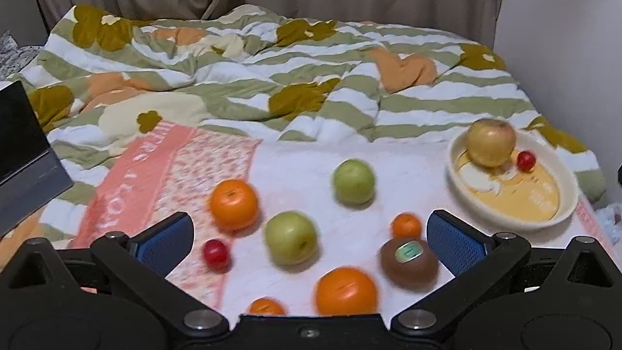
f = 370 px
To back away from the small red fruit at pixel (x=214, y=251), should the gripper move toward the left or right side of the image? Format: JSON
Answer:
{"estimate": "right"}
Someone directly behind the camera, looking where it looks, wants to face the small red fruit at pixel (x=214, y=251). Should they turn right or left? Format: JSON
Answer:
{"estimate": "left"}
